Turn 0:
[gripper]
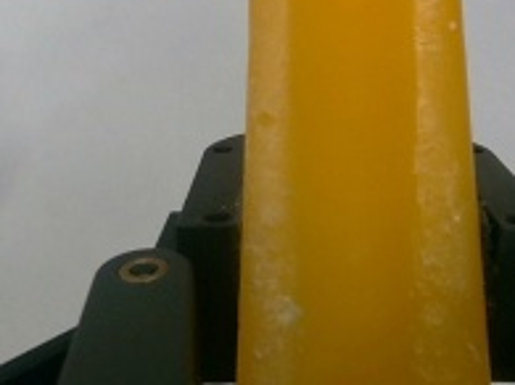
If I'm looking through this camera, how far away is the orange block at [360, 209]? 0.074m
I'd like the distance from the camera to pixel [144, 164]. 0.221m
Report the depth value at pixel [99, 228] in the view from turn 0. 0.213m
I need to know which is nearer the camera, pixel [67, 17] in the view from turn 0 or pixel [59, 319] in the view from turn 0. Pixel [59, 319] in the view from turn 0
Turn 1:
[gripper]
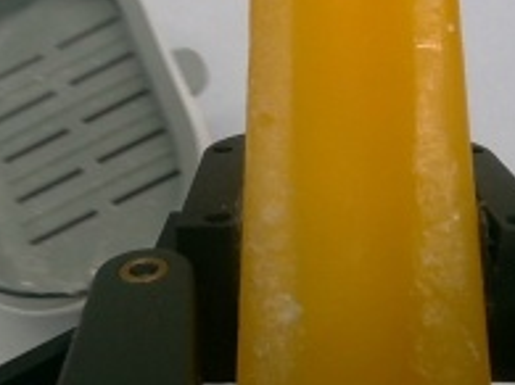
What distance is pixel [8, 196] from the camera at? 0.207m
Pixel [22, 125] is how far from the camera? 0.214m
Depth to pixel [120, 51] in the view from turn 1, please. 0.211m
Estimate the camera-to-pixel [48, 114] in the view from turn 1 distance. 0.212m
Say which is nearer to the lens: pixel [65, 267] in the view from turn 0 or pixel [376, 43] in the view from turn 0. Pixel [376, 43] in the view from turn 0
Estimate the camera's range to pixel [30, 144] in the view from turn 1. 0.211m
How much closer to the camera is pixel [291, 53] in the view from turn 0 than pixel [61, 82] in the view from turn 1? 0.133m
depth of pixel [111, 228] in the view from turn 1 0.195m
